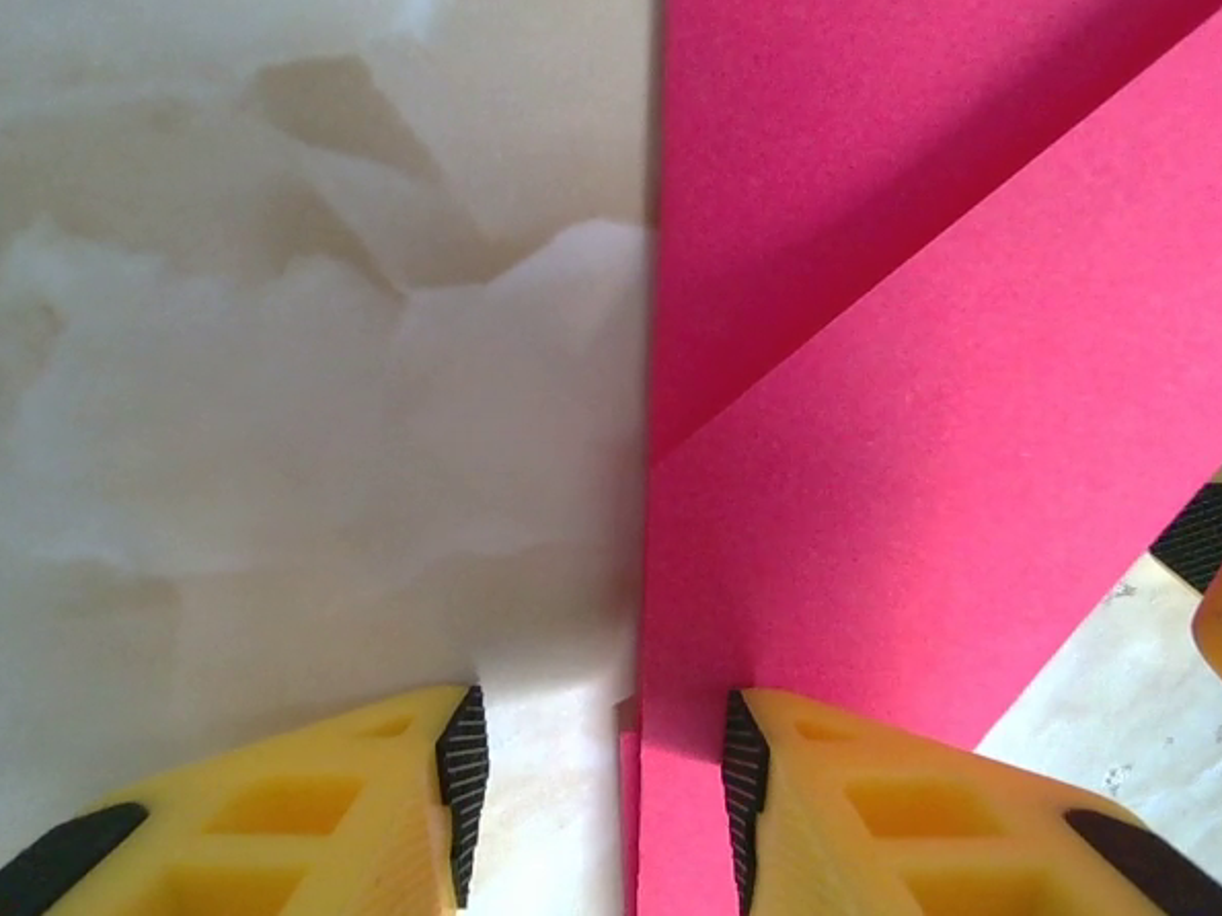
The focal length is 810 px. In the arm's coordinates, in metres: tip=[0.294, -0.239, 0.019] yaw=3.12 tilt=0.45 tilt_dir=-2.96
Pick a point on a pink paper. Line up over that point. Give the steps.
Pink paper: pixel (888, 530)
Where the gripper would land: (583, 693)
Gap right in the picture ≈ 0.045 m
Gap up in the picture ≈ 0.013 m
Picture right, in the arm's axes = (cos(yaw), sin(yaw)) = (cos(3.12), sin(3.12)) = (-1.000, 0.022)
Picture up, in the arm's axes = (-sin(yaw), cos(yaw)) = (-0.022, -1.000)
Move = gap right × picture right + gap up × picture up = 0.045 × (-1.000, 0.022) + 0.013 × (-0.022, -1.000) = (-0.045, -0.012) m
New position = tip + move = (0.294, -0.239) + (-0.045, -0.012) = (0.249, -0.251) m
Distance to move = √((-0.045)² + (-0.012)²) = 0.047 m
Lined up before moving (within 0.02 m)? 0.047 ≥ 0.02, so no
